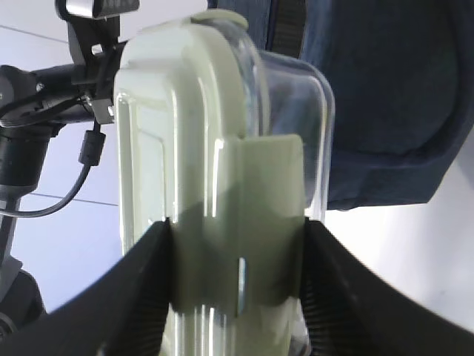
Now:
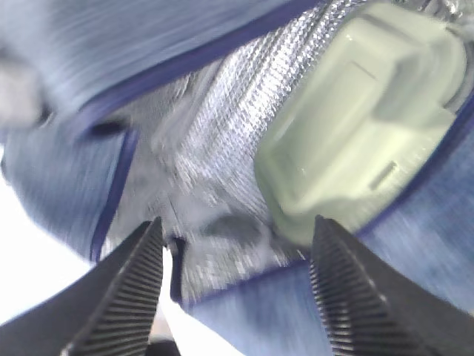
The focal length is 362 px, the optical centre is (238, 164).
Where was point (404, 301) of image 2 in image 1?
on the gripper
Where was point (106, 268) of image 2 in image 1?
on the gripper
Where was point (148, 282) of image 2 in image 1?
on the gripper
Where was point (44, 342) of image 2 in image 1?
on the gripper
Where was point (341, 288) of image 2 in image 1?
on the gripper
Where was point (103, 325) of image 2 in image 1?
on the gripper
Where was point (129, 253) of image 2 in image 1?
on the gripper
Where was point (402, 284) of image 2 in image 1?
on the gripper
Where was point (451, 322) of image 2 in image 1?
on the gripper
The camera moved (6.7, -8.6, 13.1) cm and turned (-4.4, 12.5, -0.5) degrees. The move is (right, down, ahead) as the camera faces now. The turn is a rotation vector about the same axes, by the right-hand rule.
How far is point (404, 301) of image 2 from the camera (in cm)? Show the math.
In image 1: it moves with the camera, so can't triangulate
Depth ≈ 7.2 cm
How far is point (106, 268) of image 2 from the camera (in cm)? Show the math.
In image 1: it moves with the camera, so can't triangulate
Depth ≈ 8.7 cm
